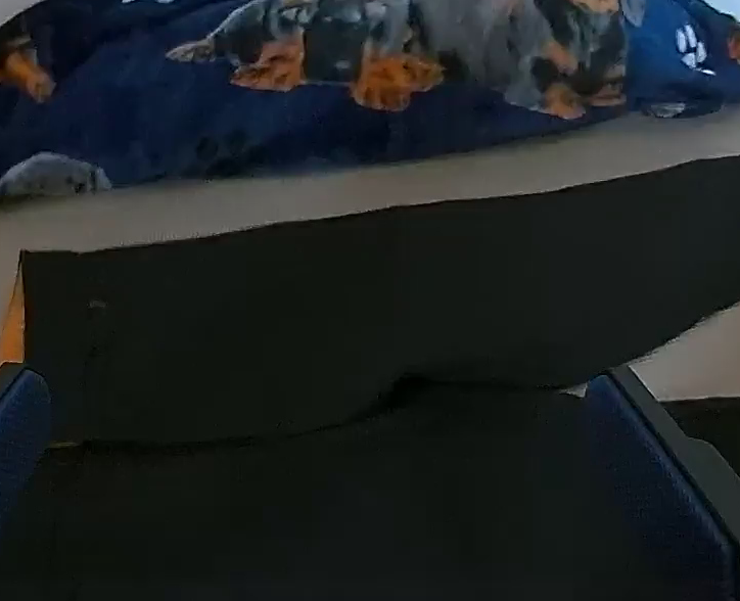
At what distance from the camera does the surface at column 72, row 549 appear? Somewhere near 25.4 centimetres.
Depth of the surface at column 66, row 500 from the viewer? The depth is 27.0 centimetres.
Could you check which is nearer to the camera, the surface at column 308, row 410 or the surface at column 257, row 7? The surface at column 308, row 410 is closer to the camera.
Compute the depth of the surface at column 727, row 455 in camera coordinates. Roughly 30.5 centimetres.
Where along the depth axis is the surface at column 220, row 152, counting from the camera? The depth is 52.9 centimetres.
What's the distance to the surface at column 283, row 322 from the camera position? Looks like 39.2 centimetres.
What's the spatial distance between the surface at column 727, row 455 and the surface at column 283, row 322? Straight line: 27.8 centimetres.
